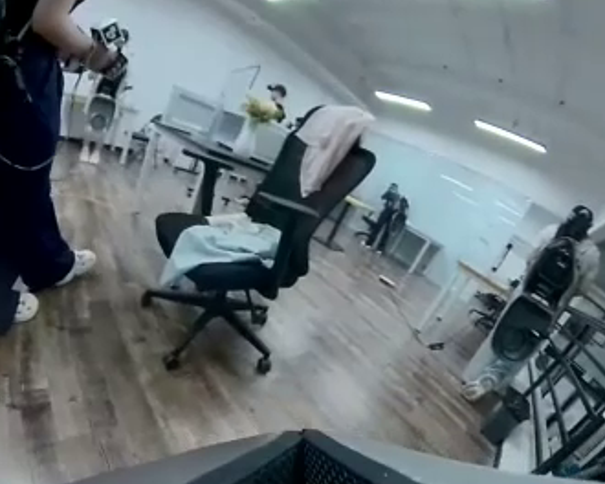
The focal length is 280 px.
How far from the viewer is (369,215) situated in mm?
5933

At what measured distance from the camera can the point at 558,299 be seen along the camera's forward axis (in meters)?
1.379

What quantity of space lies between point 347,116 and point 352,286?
1897 mm

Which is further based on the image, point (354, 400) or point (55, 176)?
point (55, 176)

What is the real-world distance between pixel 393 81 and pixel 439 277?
4.282m

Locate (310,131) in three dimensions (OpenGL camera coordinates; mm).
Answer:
(36, 496, -1224)

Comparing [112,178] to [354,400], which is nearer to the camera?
[354,400]

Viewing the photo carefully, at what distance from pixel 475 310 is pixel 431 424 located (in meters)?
3.421

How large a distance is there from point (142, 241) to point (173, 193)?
4.965ft

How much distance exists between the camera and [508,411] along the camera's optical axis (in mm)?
1215

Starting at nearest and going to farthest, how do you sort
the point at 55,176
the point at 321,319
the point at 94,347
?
the point at 94,347 < the point at 321,319 < the point at 55,176

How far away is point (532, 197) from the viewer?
4.346 m

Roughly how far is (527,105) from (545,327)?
4.491 m

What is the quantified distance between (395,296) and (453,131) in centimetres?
430.2

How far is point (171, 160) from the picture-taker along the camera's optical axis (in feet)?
14.853

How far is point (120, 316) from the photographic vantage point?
1045 millimetres

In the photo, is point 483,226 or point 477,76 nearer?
point 477,76

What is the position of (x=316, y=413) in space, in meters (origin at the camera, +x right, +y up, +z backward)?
(0.059, -0.709, -1.009)

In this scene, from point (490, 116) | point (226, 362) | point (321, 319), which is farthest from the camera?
point (490, 116)

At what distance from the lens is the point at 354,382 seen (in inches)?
51.80

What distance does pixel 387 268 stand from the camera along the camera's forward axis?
4.257 metres

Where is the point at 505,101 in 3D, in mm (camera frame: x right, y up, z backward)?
(3553, 2633, -4191)

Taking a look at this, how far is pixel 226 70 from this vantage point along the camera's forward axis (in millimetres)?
4224
